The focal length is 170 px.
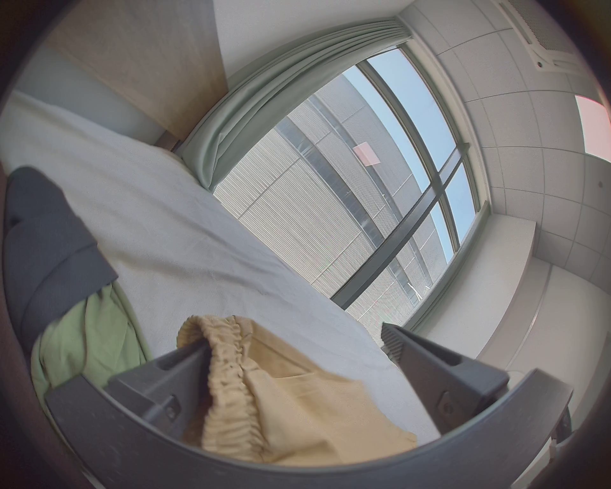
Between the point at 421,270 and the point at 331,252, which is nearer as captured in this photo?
the point at 331,252

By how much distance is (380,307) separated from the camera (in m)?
1.513

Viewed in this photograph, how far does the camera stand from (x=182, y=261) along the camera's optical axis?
22.6 cm

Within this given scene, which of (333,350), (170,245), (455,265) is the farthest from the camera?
(455,265)

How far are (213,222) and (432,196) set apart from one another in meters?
1.853

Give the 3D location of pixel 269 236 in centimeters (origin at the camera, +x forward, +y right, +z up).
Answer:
(110.1, -24.1, 6.1)

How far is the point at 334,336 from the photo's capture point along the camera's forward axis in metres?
0.555

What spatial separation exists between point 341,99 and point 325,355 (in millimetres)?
1566

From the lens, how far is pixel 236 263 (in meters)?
0.408

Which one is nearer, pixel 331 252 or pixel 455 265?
pixel 331 252

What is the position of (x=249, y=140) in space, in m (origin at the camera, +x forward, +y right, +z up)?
(0.782, -0.302, 0.572)

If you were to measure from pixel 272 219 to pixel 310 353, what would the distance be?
2.898 ft

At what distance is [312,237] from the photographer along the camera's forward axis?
120.1 centimetres

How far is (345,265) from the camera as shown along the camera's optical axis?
136.9cm

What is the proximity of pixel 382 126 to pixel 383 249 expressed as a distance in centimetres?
109.8

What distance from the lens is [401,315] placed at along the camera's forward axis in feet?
5.438

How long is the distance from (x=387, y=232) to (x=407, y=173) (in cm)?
64.1

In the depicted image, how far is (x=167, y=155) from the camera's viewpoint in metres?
0.532

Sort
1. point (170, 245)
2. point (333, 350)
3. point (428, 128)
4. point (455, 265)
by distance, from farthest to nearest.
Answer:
point (455, 265), point (428, 128), point (333, 350), point (170, 245)

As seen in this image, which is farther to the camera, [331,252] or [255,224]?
[331,252]

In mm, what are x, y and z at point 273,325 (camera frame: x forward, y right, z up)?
(311, -65, -163)

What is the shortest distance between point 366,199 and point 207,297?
133.1 cm

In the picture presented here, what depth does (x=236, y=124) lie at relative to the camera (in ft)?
2.300
